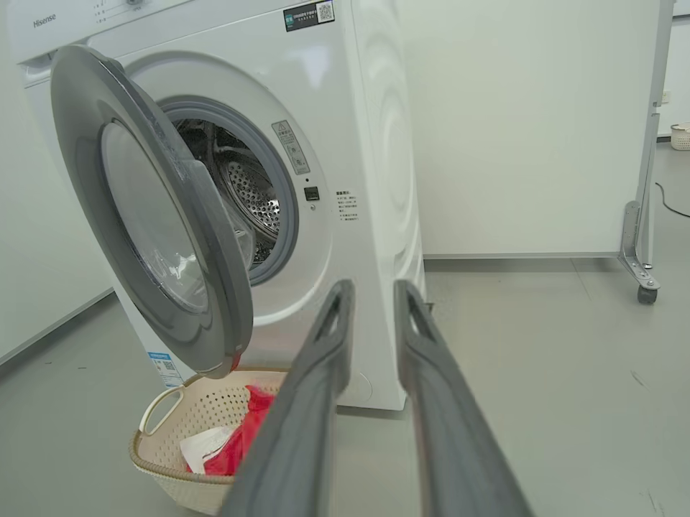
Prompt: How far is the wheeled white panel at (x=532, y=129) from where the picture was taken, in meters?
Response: Looks like 0.874 m.

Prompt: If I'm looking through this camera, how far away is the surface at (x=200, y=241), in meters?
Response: Maybe 0.352 m.

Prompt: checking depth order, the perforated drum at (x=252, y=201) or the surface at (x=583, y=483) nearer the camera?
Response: The surface at (x=583, y=483), I think.

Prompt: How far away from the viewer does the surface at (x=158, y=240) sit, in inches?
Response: 24.6 in.

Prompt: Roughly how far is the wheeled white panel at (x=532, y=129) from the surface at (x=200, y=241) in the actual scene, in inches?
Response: Close to 33.5 in.

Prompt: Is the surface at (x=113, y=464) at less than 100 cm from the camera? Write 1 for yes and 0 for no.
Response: 1

